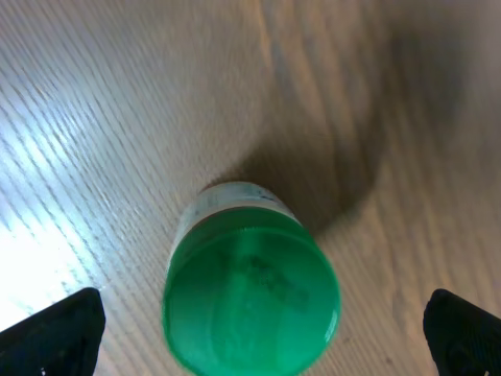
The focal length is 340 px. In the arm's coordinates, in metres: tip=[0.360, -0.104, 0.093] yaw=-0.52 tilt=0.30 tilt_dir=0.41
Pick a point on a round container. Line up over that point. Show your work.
Round container: pixel (251, 313)
Spot straight below the gripper: (247, 272)
Gap right in the image ~ 0.001 m
Gap up in the image ~ -0.016 m
Image right, in the arm's axes = (cos(yaw), sin(yaw)) = (cos(-0.52), sin(-0.52)) = (0.868, -0.497)
Image up, in the arm's axes = (-sin(yaw), cos(yaw)) = (0.497, 0.868)
Move = gap right * image right + gap up * image up = 0.001 * (0.868, -0.497) + (-0.016) * (0.497, 0.868) = (-0.007, -0.014) m
Target = tip + move = (0.360, -0.104) + (-0.007, -0.014) = (0.353, -0.118) m
Length of the move = sqrt((-0.007)**2 + (-0.014)**2) = 0.016 m
Lined up before the move (within 0.02 m)? 0.016 < 0.02, so yes
